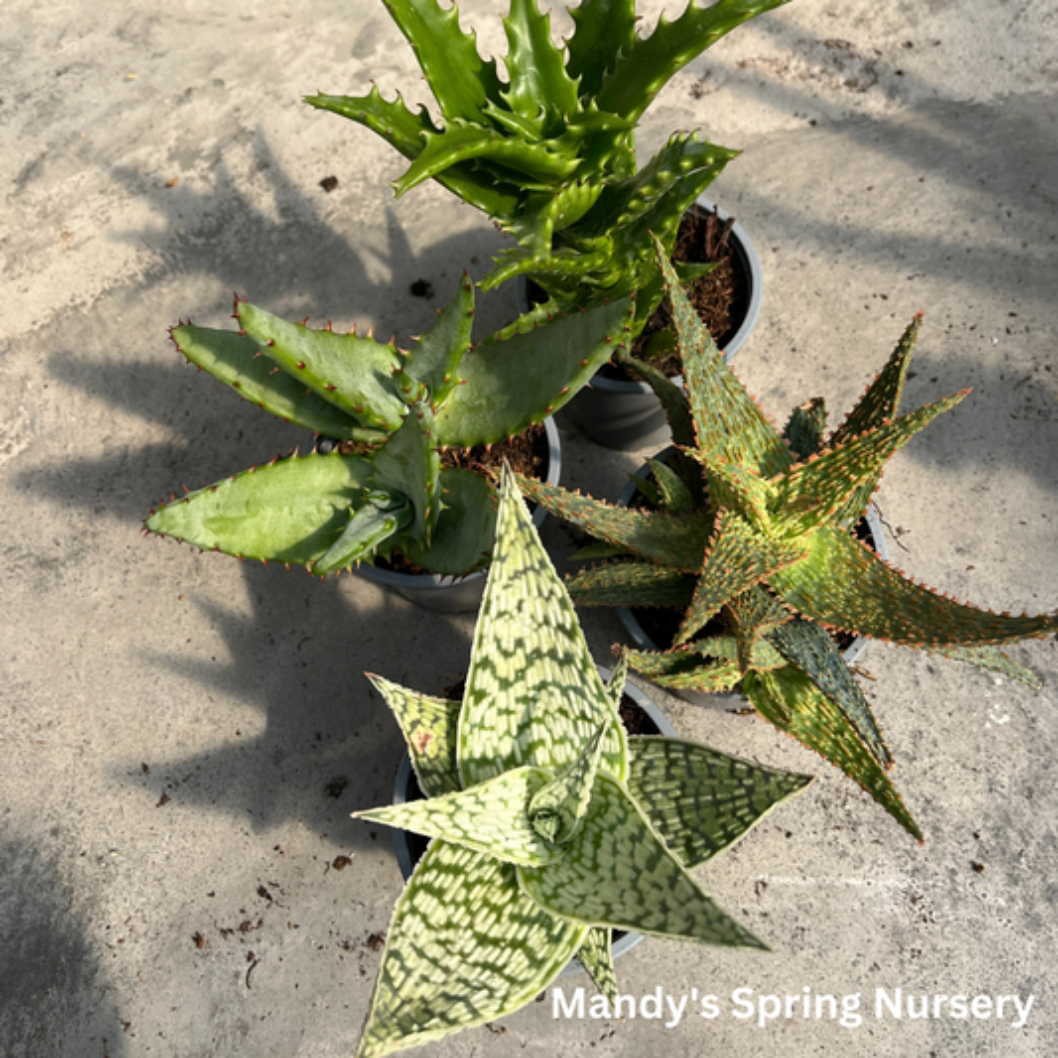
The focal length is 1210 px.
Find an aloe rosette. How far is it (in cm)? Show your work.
Pixel: (544, 818)
Opposite edges: (497, 1017), (513, 481)
Apparent size = sqrt((513 - 497)**2 + (1017 - 481)**2) = 536 px
Physical size ~ 16.1 cm
Distance = focal length * physical size / apparent size = 1210 * 16.1 / 536 = 36.3 cm
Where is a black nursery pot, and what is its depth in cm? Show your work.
Pixel: (417, 844)
Opposite edges: (397, 852), (675, 733)
Apparent size = sqrt((675 - 397)**2 + (852 - 733)**2) = 302 px
Physical size ~ 12.1 cm
Distance = focal length * physical size / apparent size = 1210 * 12.1 / 302 = 48.5 cm
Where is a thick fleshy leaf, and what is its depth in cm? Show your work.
Pixel: (530, 665)
Opposite edges: (507, 471), (538, 765)
Apparent size = sqrt((538 - 507)**2 + (765 - 471)**2) = 296 px
Physical size ~ 9.3 cm
Distance = focal length * physical size / apparent size = 1210 * 9.3 / 296 = 38.0 cm
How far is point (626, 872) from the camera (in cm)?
34.3
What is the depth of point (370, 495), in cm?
47.2
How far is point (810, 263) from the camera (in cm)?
67.9
